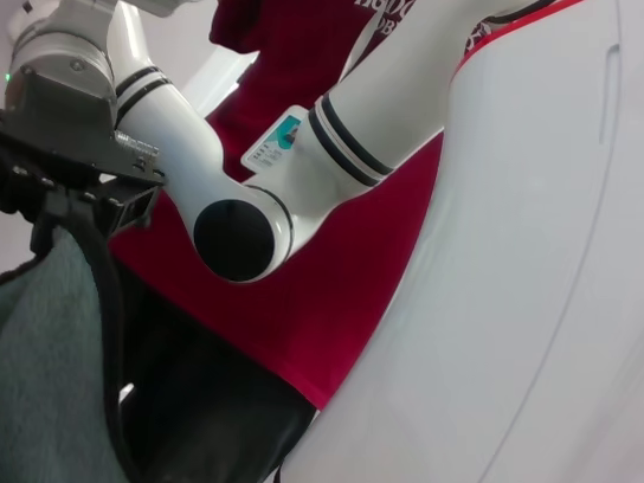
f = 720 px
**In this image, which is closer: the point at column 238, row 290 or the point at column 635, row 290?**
The point at column 635, row 290

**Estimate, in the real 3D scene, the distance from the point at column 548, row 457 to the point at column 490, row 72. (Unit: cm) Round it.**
17 centimeters

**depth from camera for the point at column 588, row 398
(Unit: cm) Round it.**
24 centimeters

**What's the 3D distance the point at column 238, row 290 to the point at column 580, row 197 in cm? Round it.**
59 centimeters

